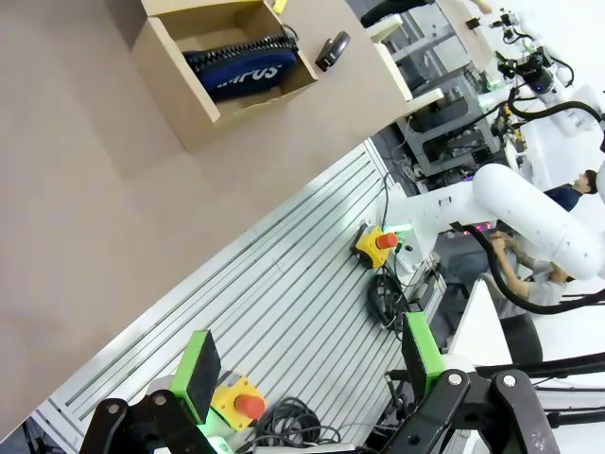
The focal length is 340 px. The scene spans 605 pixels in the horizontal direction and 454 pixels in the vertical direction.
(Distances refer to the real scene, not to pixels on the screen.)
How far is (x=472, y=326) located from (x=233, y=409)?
0.884 meters

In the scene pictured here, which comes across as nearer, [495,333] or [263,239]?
[263,239]

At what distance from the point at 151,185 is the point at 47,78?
214mm

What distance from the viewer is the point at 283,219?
0.730m

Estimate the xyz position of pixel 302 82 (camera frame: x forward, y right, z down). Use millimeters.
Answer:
(555, 0, -257)

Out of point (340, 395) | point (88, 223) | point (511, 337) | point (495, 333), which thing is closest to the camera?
point (88, 223)

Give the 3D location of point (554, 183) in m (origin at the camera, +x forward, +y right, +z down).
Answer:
(1.943, 1.765, -0.345)

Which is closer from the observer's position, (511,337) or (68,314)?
(68,314)

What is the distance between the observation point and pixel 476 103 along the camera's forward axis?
2049 millimetres

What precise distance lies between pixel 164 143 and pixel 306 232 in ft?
1.331

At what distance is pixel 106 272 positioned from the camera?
1.167 feet

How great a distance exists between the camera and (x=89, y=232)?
349mm

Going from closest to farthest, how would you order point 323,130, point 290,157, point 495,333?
point 290,157, point 323,130, point 495,333

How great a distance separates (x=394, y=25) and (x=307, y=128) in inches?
38.52

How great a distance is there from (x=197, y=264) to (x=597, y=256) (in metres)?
0.776

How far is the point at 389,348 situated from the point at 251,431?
0.471m

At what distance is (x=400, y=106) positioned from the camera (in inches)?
35.87

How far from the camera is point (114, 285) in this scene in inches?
14.15

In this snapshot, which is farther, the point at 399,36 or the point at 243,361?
the point at 399,36

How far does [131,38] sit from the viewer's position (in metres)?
0.417

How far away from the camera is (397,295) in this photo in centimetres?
90.1

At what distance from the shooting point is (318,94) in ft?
2.207

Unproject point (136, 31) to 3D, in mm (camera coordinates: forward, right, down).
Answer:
(423, -256, -309)
